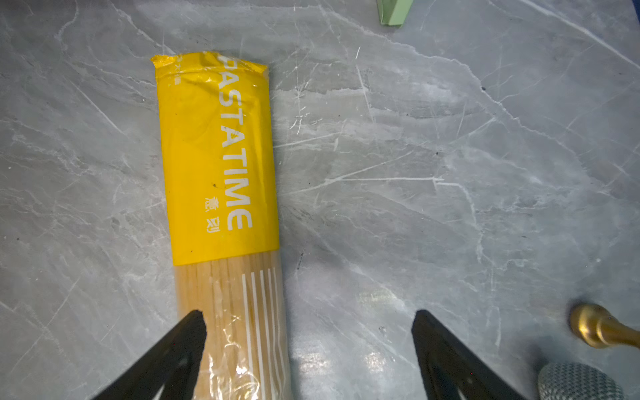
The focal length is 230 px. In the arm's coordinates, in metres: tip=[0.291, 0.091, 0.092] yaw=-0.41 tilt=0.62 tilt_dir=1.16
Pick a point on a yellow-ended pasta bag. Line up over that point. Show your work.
Yellow-ended pasta bag: at (212, 88)
Spot straight below the gripper: (309, 279)
Error right in the picture ≈ -0.070 m
Error up in the picture ≈ 0.131 m
Picture right, in the arm's axes = (cos(yaw), sin(yaw)) = (cos(-0.41), sin(-0.41)) = (0.917, -0.399)
Picture up, in the arm's axes = (-sin(yaw), cos(yaw)) = (0.399, 0.917)
Move = error right × picture right + error up × picture up = -0.070 × (0.917, -0.399) + 0.131 × (0.399, 0.917) = (-0.012, 0.148) m
Target = tip + move = (0.291, 0.091) + (-0.012, 0.148) = (0.279, 0.239) m
Distance to move = √((-0.012)² + 0.148²) = 0.148 m
Lined up to begin with (within 0.02 m)? 0.148 ≥ 0.02, so no
